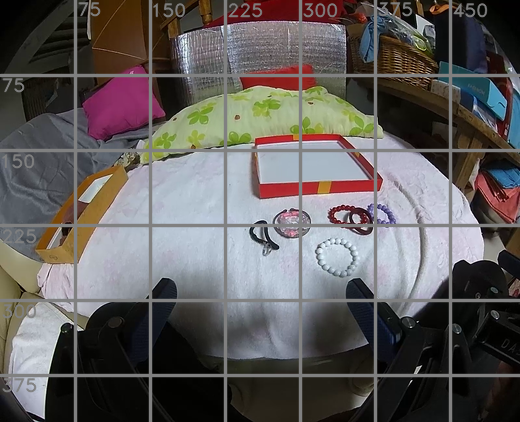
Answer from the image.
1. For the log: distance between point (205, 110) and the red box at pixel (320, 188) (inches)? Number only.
20.1
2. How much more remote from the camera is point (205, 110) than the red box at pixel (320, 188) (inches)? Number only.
9.2
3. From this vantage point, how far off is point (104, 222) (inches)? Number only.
15.9
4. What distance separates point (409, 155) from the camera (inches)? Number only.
20.3
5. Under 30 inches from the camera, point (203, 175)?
Yes.
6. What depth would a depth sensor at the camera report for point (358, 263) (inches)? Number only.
10.6
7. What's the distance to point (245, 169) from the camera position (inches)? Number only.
19.2
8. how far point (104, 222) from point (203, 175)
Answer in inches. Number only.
11.9
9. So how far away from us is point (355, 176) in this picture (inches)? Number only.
16.4
